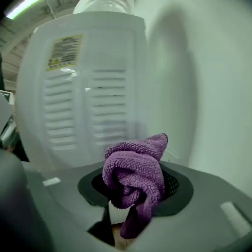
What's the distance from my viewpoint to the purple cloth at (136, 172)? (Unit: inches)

2 in

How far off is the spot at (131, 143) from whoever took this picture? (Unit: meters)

0.08 m

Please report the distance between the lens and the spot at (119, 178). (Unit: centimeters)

6 cm

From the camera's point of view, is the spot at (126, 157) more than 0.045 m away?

Yes

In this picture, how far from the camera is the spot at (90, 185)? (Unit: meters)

0.05 m

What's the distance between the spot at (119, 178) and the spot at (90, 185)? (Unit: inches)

1 in

